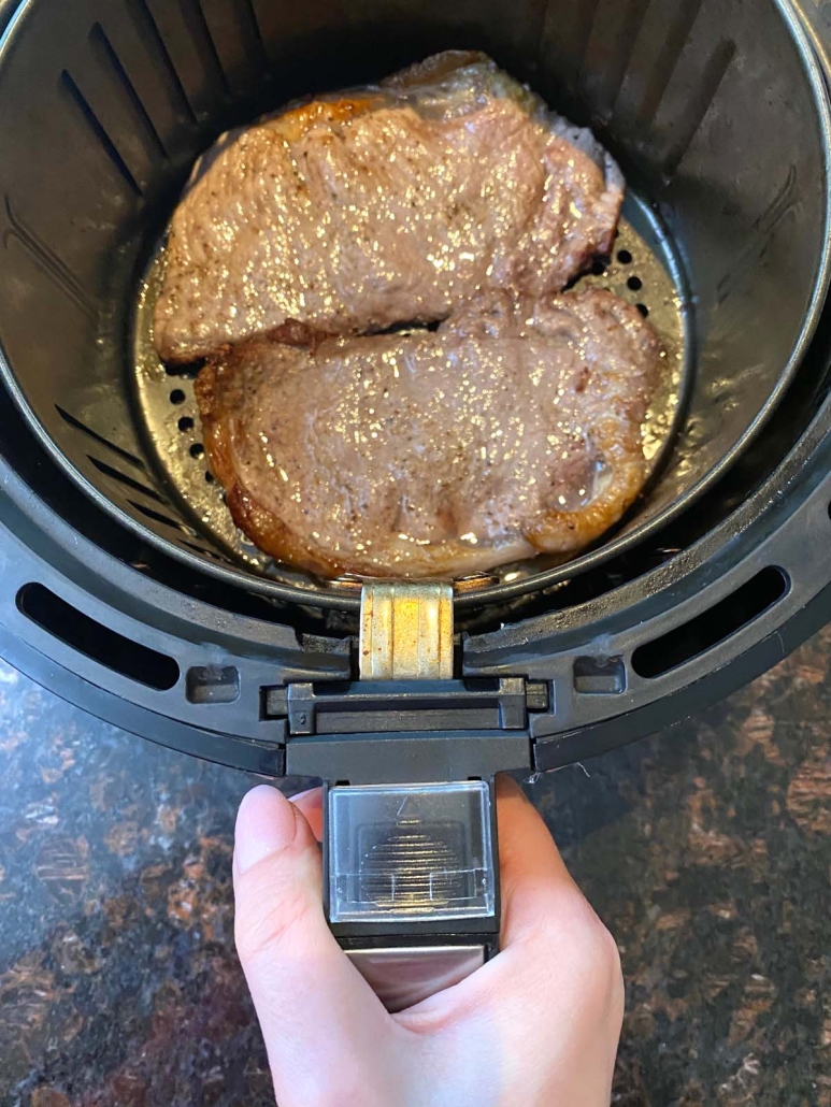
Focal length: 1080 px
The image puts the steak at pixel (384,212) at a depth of 42.1cm.
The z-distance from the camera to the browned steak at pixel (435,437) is 40.5cm.
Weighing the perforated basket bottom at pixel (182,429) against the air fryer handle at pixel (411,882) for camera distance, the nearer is the air fryer handle.
